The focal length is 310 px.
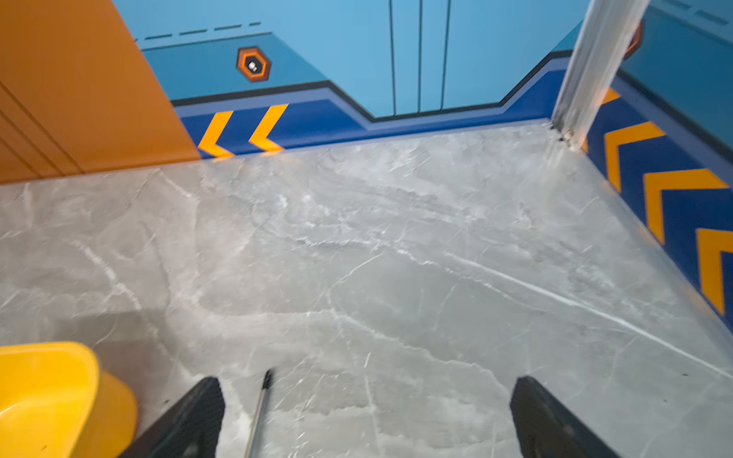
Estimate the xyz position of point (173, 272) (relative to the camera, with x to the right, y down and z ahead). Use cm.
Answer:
(-21.1, 4.4, 34.6)

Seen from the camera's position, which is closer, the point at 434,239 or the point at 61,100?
the point at 434,239

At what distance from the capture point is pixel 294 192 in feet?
1.315

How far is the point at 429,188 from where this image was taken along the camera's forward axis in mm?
375

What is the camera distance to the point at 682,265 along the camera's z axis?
31.7cm

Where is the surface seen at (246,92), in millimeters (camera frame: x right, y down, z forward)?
(-165, -177, 424)

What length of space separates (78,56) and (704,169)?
716mm

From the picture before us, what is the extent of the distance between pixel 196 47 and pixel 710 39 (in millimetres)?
541

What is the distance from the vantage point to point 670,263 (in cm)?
32.9

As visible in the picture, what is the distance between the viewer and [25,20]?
0.367m

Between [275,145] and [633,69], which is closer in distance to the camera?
[633,69]

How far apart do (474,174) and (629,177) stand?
18.8 cm

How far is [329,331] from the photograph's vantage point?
0.281 metres

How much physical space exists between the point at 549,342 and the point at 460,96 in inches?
12.56

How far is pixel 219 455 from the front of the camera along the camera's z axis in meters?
0.235

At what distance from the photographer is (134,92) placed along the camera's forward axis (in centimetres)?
42.6

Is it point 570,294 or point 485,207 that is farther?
point 485,207

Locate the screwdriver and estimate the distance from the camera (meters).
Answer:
[256,426], 0.243 meters

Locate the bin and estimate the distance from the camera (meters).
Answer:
(101, 403), 0.215 meters
